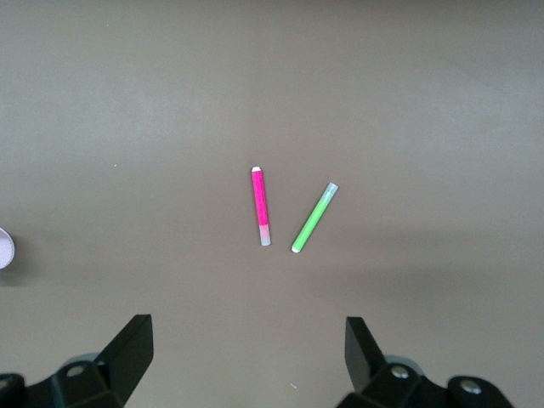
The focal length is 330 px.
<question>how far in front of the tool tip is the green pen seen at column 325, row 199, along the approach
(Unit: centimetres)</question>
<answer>39 centimetres</answer>
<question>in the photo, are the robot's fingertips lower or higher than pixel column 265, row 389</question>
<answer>higher</answer>
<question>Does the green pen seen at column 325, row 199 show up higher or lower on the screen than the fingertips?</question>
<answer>higher</answer>
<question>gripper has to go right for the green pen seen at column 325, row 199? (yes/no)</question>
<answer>yes</answer>
